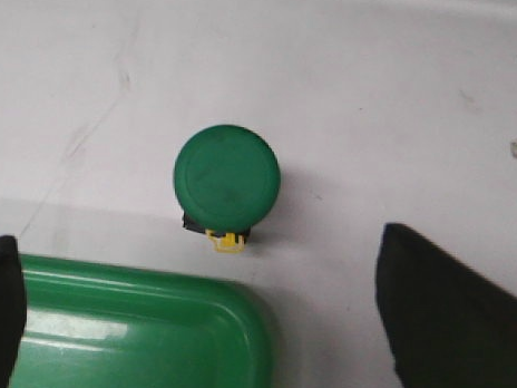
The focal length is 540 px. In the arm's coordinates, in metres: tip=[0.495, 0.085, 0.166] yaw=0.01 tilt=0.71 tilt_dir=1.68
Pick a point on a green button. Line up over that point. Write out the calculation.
Green button: pixel (227, 183)
Going straight down, the gripper lands at: (229, 295)
Gap right in the picture ≈ 0.003 m
Gap up in the picture ≈ 0.033 m
Picture right, in the arm's axes = (cos(yaw), sin(yaw)) = (cos(0.01), sin(0.01)) = (1.000, 0.010)
Picture up, in the arm's axes = (-sin(yaw), cos(yaw)) = (-0.010, 1.000)
Move = gap right × picture right + gap up × picture up = 0.003 × (1.000, 0.010) + 0.033 × (-0.010, 1.000) = (0.003, 0.033) m
Target = tip + move = (0.495, 0.085) + (0.003, 0.033) = (0.498, 0.118) m
Length of the move = √(0.003² + 0.033²) = 0.033 m
Lined up to begin with (within 0.02 m)? 0.033 ≥ 0.02, so no
